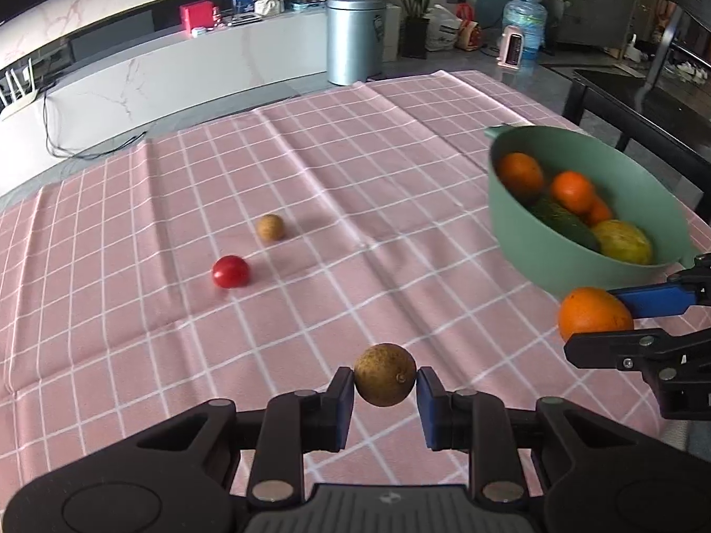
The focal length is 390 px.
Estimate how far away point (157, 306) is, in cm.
28.4
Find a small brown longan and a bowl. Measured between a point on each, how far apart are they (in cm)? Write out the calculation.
Small brown longan: at (386, 374), depth ≈ 14.4 cm
Bowl: at (535, 253), depth ≈ 27.6 cm
Offset across the image ≈ 12.2 cm
Depth offset = 27.6 - 14.4 = 13.2 cm
Distance = √(offset across the image² + depth offset²) = √(12.2² + 13.2²) = 18.0 cm
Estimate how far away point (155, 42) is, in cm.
122.3
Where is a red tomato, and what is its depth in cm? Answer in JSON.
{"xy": [230, 271], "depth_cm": 29.2}
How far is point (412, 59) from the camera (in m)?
1.857
